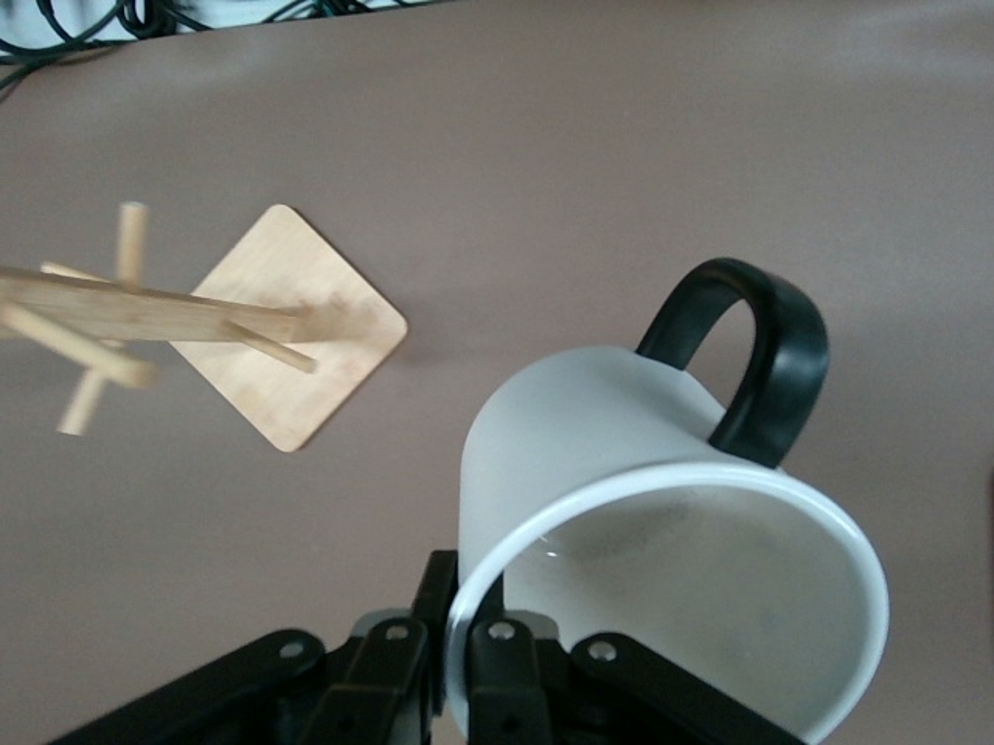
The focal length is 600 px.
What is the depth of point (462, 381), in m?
0.527
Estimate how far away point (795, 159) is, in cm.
50.7
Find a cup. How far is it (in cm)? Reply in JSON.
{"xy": [660, 554], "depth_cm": 20.9}
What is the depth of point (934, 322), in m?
0.510
